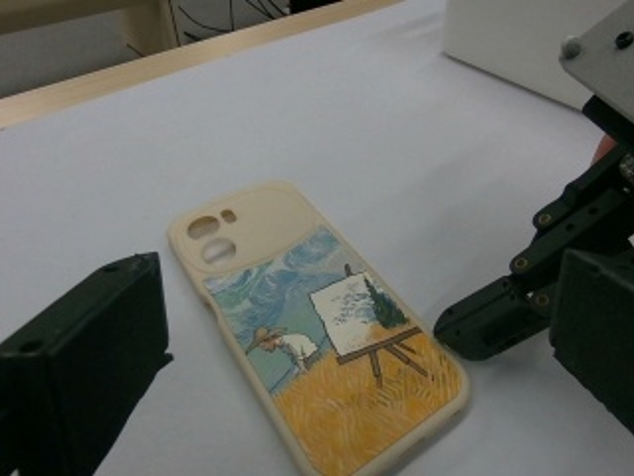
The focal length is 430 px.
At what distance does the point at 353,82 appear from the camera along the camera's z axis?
15.10 inches

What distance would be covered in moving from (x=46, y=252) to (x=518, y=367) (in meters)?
0.249

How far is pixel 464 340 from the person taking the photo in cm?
18.3

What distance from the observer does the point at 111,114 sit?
13.32 inches

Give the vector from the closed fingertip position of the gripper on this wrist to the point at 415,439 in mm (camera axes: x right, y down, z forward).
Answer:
(26, 72, 53)

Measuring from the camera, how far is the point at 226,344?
0.655ft

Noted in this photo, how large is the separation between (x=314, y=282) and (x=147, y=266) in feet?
0.448

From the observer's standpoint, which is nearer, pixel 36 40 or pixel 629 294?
pixel 629 294

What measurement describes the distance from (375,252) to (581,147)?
0.199 meters

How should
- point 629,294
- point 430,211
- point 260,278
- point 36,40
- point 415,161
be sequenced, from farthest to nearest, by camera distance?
point 36,40, point 415,161, point 430,211, point 260,278, point 629,294

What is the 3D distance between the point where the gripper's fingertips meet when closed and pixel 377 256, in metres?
0.129

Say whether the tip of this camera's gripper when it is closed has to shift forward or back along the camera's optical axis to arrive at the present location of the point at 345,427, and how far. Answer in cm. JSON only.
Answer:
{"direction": "forward", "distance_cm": 5.3}

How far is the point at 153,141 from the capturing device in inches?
12.34

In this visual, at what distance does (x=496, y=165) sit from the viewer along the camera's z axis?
0.988 feet

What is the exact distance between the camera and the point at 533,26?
0.336 metres

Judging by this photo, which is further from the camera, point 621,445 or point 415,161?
point 415,161

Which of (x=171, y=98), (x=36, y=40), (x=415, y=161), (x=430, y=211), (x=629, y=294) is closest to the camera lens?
(x=629, y=294)

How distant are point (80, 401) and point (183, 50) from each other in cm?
47.8

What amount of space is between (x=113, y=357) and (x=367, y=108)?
316 millimetres

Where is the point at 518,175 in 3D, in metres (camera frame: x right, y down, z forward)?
(0.139, -0.043, 0.293)

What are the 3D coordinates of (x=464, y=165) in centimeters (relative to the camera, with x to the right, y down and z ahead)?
(10.4, -5.1, 30.0)

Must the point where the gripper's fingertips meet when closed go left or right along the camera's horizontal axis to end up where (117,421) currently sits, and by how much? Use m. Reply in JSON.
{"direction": "left", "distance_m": 0.047}

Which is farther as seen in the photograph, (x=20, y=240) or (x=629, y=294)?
(x=20, y=240)

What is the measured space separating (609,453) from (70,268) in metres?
0.264

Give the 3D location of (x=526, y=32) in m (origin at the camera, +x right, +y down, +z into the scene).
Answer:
(0.170, -0.166, 0.343)

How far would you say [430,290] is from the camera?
8.78 inches

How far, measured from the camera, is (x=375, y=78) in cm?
39.1
